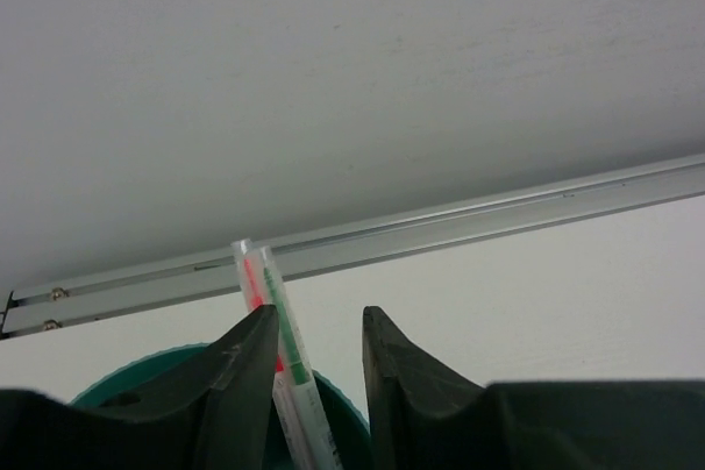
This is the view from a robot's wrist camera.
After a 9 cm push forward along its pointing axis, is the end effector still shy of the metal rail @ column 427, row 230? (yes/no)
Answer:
Yes.
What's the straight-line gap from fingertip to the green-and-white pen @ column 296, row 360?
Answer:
2.4 cm.
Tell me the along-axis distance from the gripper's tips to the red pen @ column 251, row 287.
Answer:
1.7 cm.
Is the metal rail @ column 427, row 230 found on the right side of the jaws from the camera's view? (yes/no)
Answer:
Yes.
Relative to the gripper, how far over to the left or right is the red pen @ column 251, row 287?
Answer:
Left by 2.5 cm.
